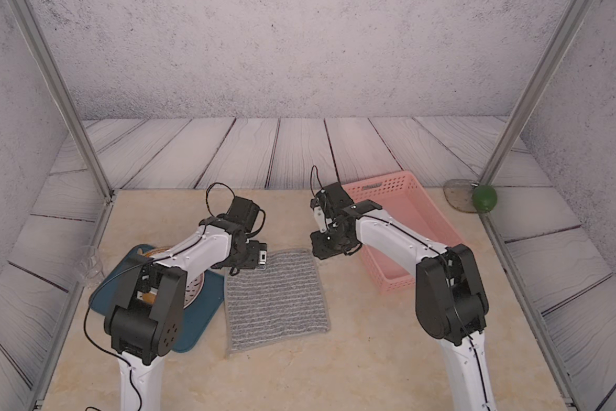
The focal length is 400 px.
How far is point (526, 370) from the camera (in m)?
0.877
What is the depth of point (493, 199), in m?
1.156
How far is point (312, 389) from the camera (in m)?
0.850
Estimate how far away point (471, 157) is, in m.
1.189
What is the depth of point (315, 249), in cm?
92.5
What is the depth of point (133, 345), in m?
0.552
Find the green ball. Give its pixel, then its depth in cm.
(485, 198), 116.4 cm
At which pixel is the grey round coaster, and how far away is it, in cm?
(460, 193), 122.9 cm
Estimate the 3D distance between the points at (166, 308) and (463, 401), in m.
0.494
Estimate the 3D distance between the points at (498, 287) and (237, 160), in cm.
78.8
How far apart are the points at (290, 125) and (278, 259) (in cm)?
37.1
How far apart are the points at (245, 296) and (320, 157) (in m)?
0.470
